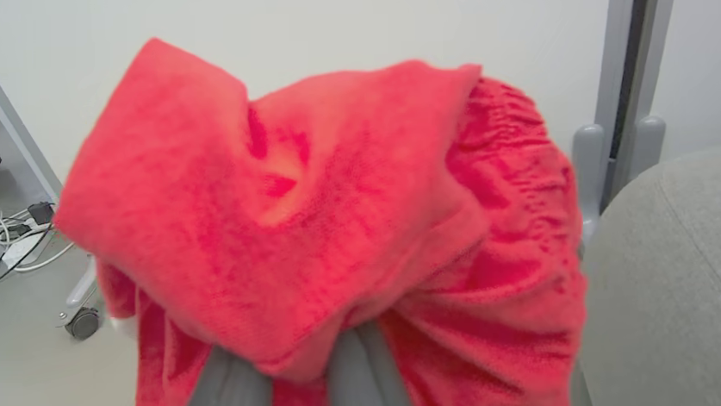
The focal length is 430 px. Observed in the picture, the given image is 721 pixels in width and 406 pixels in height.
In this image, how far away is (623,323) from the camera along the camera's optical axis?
371 millimetres

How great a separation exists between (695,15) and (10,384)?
1.250 m

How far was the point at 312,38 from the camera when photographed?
1.985 feet

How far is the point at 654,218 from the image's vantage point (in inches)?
14.62

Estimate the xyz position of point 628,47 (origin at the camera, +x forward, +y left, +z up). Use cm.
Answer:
(60.5, -35.7, 20.8)

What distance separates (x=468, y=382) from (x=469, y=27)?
1.904 ft

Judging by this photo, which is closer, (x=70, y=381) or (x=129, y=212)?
(x=129, y=212)

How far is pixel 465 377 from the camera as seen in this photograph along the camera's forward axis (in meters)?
0.094

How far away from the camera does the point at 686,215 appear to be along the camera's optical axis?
1.142 feet

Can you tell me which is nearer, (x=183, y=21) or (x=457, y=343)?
(x=457, y=343)

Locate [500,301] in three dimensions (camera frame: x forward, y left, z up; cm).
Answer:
(9.0, -2.8, -2.0)

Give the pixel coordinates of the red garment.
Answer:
[316,206]

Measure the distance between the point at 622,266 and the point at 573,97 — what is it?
0.335 m

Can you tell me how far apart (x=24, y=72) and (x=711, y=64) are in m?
1.047

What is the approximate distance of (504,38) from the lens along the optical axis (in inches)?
23.47

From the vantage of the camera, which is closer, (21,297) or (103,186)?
(103,186)

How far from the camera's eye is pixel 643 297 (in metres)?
0.349

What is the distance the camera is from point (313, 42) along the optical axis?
60.8 centimetres
